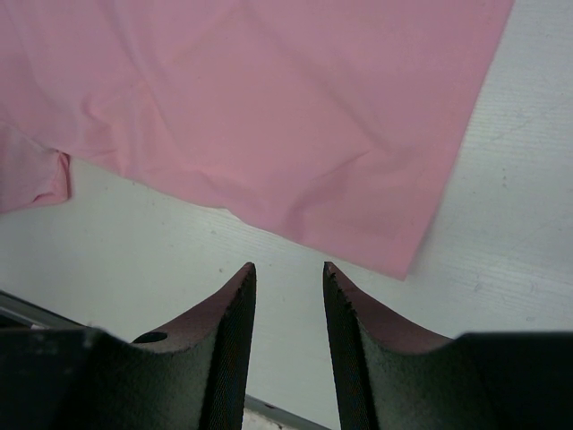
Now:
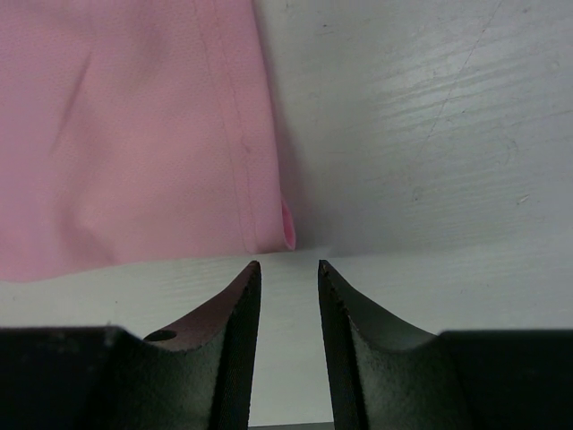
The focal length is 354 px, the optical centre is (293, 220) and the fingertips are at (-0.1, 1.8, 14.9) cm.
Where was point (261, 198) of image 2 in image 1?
[405, 249]
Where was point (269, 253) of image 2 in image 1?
[391, 278]
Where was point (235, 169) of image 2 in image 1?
[400, 229]
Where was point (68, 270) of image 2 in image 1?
[277, 231]
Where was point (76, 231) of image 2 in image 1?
[297, 215]
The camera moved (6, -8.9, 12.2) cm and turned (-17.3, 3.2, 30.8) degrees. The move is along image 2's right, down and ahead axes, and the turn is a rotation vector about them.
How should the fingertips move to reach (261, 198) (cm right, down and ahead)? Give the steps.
In image 1: (405, 249)
Lens distortion: small
With the camera's turn undone = (405, 249) rotated by (17.3, -3.2, -30.8) degrees = (359, 87)
Parallax in y = 87 - 198 = -111 px
Pixels from centre = 87 - 220 = -133 px
Depth = (focal length * move down - pixels from centre * move ahead) / parallax = (354 * (-8.9) - (-133) * 12.2) / (-111) = (-3150.6 - (-1622.6)) / (-111) = -1528 / (-111) = 13.8 cm
Right of the camera = (x - centre x) * depth / focal length = (261 - 293) * 13.8 / 354 = -1.2 cm
Down from the camera = (y - centre y) * depth / focal length = (198 - 220) * 13.8 / 354 = -0.9 cm
Offset = (right, down, depth) - fingertips = (-1.2, -0.9, 13.8) - (-0.1, 1.8, 14.9) = (-1.1, -2.7, -1.1) cm
Between the fingers? no
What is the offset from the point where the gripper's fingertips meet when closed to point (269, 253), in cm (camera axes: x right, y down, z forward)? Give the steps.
In image 1: (391, 278)
Lens distortion: small
With the camera's turn undone = (391, 278) rotated by (17.3, -3.2, -30.8) degrees = (360, 122)
Parallax in y = 122 - 253 = -131 px
Pixels from centre = 122 - 220 = -98 px
Depth = (focal length * move down - pixels from centre * move ahead) / parallax = (354 * (-8.9) - (-98) * 12.2) / (-131) = (-3150.6 - (-1195.6)) / (-131) = -1955 / (-131) = 14.9 cm
Right of the camera = (x - centre x) * depth / focal length = (269 - 293) * 14.9 / 354 = -1.0 cm
Down from the camera = (y - centre y) * depth / focal length = (253 - 220) * 14.9 / 354 = 1.4 cm
Offset = (right, down, depth) - fingertips = (-1.0, 1.4, 14.9) - (-0.1, 1.8, 14.9) = (-0.9, -0.4, 0.0) cm
Between the fingers? yes
